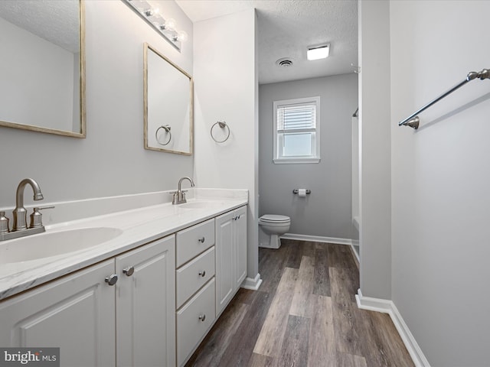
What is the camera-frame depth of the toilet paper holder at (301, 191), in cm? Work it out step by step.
Edges: (292, 191), (311, 192)
Real size parallel to the image plane ≈ 29.3 cm
Size in pixels = √((311 - 292)² + (192 - 191)²) = 19 px
Focal length ≈ 220 px
Depth = focal length · real size / size in pixels = 220 · 29.3 / 19 = 339.3 cm
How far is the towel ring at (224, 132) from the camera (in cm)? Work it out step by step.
Edges: (220, 120), (220, 143)
Real size parallel to the image plane ≈ 21.5 cm
Size in pixels = 143 - 120 = 23 px
Depth = focal length · real size / size in pixels = 220 · 21.5 / 23 = 205.7 cm
